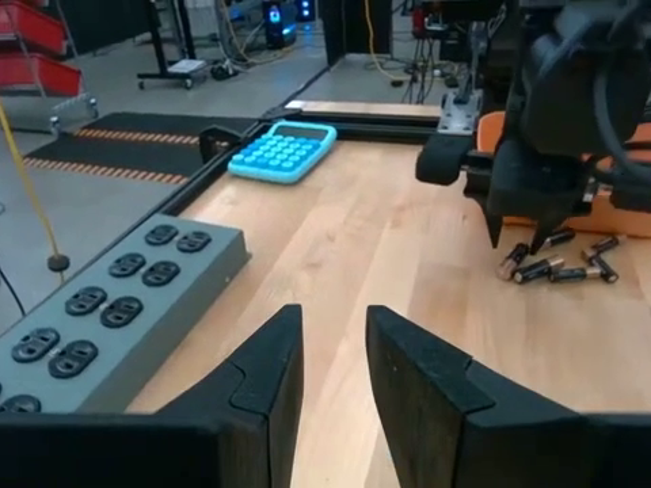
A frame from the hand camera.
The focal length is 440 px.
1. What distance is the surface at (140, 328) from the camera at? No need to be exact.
32 centimeters
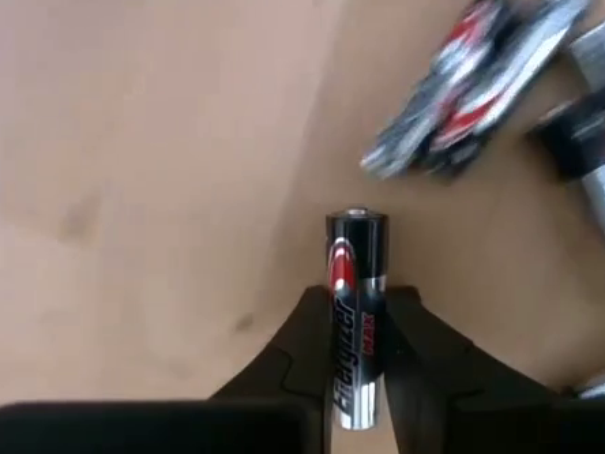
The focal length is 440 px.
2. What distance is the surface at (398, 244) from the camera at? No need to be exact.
9 centimeters
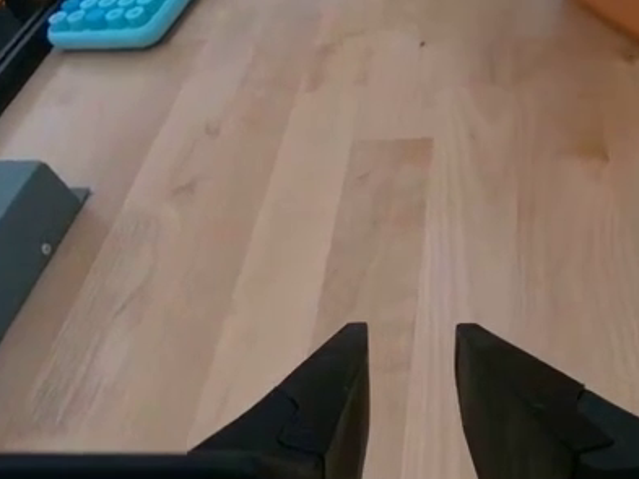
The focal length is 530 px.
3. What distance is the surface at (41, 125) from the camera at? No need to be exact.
42 centimeters
